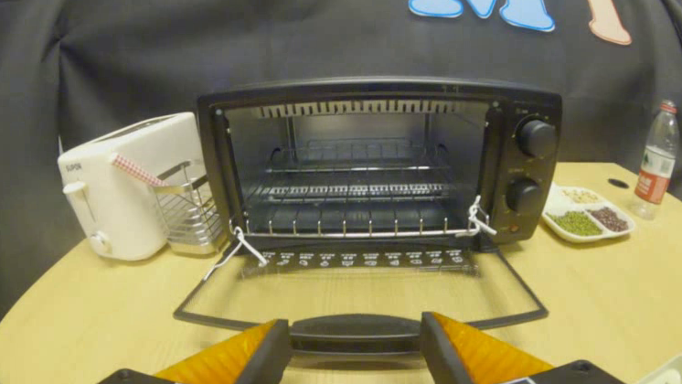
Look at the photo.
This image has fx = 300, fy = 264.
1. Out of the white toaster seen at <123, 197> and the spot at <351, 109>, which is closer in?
The spot at <351, 109>.
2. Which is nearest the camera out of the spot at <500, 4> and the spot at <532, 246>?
The spot at <532, 246> is nearer the lens.
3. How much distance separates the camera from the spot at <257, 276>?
It's about 29.9cm away.
